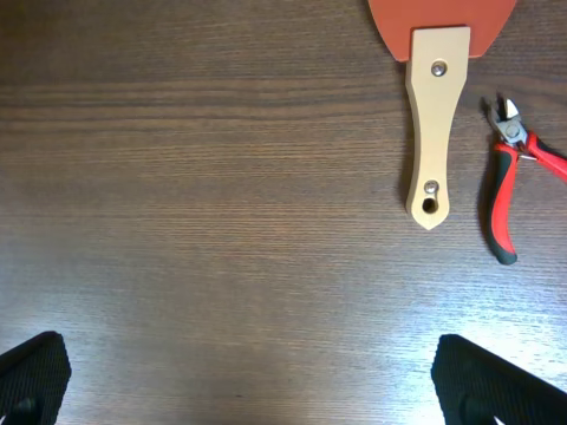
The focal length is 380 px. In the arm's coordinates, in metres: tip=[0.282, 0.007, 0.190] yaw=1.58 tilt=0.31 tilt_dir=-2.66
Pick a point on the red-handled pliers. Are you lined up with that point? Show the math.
Red-handled pliers: pixel (519, 141)
Spot straight below the gripper: (286, 218)
Offset right in the picture ~ 0.154 m
Offset up in the picture ~ 0.059 m
Picture right, in the arm's axes = (cos(yaw), sin(yaw)) = (cos(1.58), sin(1.58)) = (-0.009, 1.000)
Picture up, in the arm's axes = (-sin(yaw), cos(yaw)) = (-1.000, -0.009)
Move = offset right * picture right + offset up * picture up = 0.154 * (-0.009, 1.000) + 0.059 * (-1.000, -0.009) = (-0.060, 0.153) m
Target = tip + move = (0.282, 0.007) + (-0.060, 0.153) = (0.222, 0.160) m
Distance to move = sqrt((-0.060)**2 + 0.153**2) = 0.164 m
Lined up (within 0.02 m)? 0.164 >= 0.02, so no
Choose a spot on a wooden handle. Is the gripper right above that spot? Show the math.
Wooden handle: pixel (437, 64)
Spot straight below the gripper: (286, 218)
Offset right in the picture ~ 0.096 m
Offset up in the picture ~ 0.107 m
Picture right, in the arm's axes = (cos(yaw), sin(yaw)) = (cos(1.58), sin(1.58)) = (-0.009, 1.000)
Picture up, in the arm's axes = (-sin(yaw), cos(yaw)) = (-1.000, -0.009)
Move = offset right * picture right + offset up * picture up = 0.096 * (-0.009, 1.000) + 0.107 * (-1.000, -0.009) = (-0.108, 0.095) m
Target = tip + move = (0.282, 0.007) + (-0.108, 0.095) = (0.174, 0.102) m
Distance to move = sqrt((-0.108)**2 + 0.095**2) = 0.144 m
Lined up (within 0.02 m)? 0.144 >= 0.02, so no
